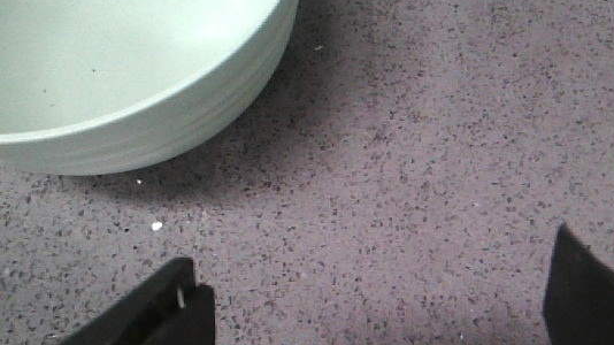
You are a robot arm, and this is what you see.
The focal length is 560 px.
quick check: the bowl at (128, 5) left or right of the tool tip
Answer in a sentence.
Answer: For alignment with the bowl at (128, 5), the direction of travel is left.
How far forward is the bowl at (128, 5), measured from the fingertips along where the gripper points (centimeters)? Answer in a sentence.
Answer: Depth-wise, along the approach, the bowl at (128, 5) lies in front of the fingers by 23.5 cm.
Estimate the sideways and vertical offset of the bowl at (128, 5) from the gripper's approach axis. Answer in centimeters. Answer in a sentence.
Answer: The in-plane displacement from the gripper axis to the bowl at (128, 5) amounts to 14.0 cm left and 2.8 cm up.
